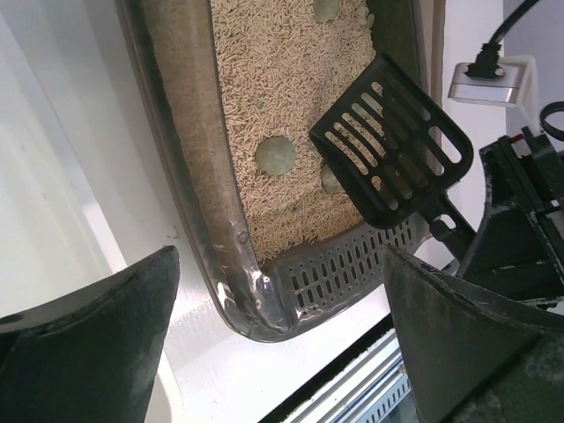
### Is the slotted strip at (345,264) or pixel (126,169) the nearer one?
pixel (126,169)

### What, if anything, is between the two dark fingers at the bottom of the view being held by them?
Nothing that can be clearly seen.

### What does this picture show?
It shows a black slotted scoop over a brownish-grey tray of tan pellets and round greenish discs, with a robot gripper's dark fingers in the foreground.

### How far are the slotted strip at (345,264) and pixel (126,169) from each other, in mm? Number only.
190

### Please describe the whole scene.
A brownish-grey tray with raised sides holds a layer of small tan pellets with a few round greenish discs on top. A black slotted scoop is over the tray, next to black robot hardware with a cable on the right. Two dark gripper fingers reach in from the bottom of the view, and the surroundings are mostly white.

